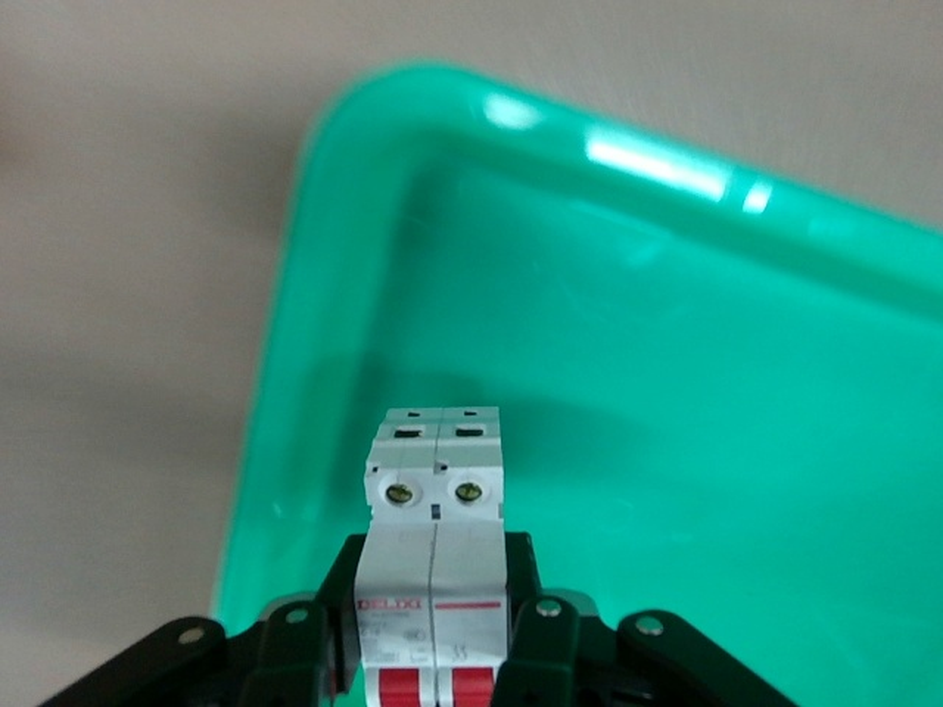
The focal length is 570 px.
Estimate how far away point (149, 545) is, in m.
0.242
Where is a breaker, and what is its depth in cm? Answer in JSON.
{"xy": [430, 589], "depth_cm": 12.9}
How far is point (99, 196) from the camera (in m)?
0.194
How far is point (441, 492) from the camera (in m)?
0.146
